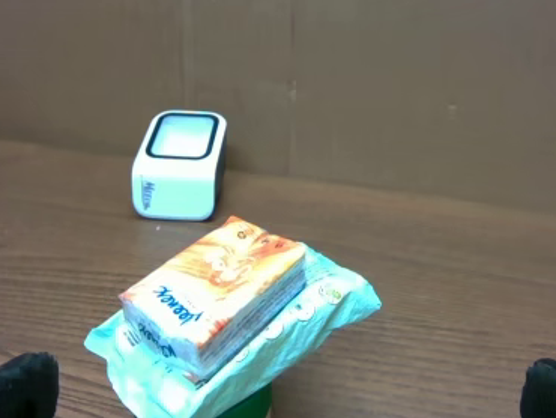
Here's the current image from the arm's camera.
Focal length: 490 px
Relative to the claw's center line in the wrist camera, how far up or down is the packet at (173,400)? Round it. Reply in plain English.
Answer: That's 8 cm down, gripper frame.
Report the distance the packet at (173,400) lies ahead of the fingertips along the gripper's heading. Round it. Reply in plain English.
Answer: 7 cm more.
Left of the end effector or right of it, where's the packet at (173,400)? Reply in plain English.
Answer: Left, that's it.
